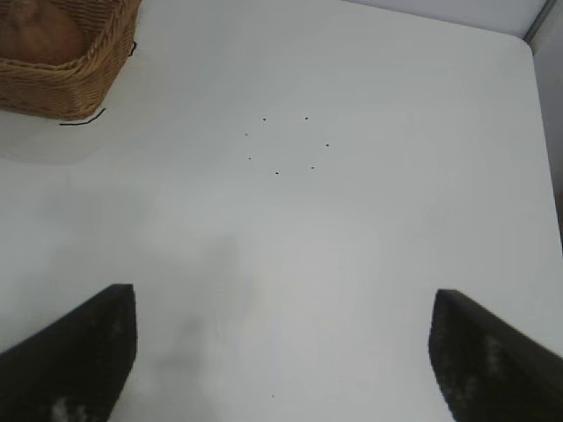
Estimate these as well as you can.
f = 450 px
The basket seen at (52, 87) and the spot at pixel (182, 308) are 23.8cm apart.
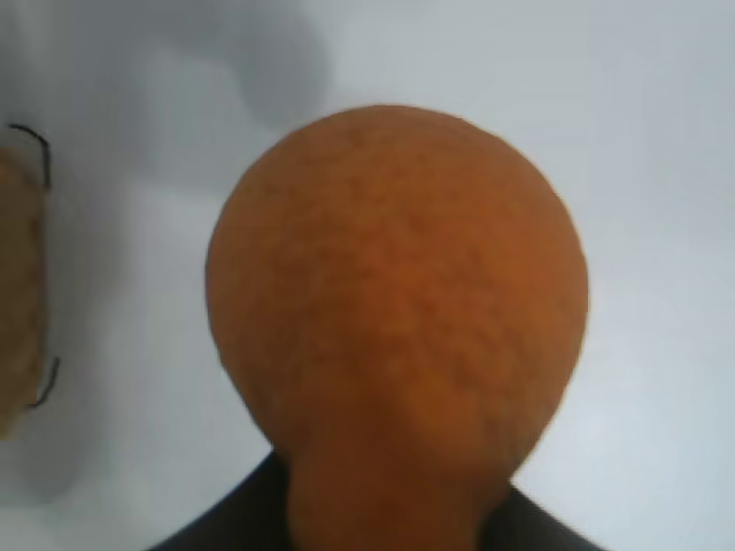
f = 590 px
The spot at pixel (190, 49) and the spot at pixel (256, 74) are 4.2cm apart.
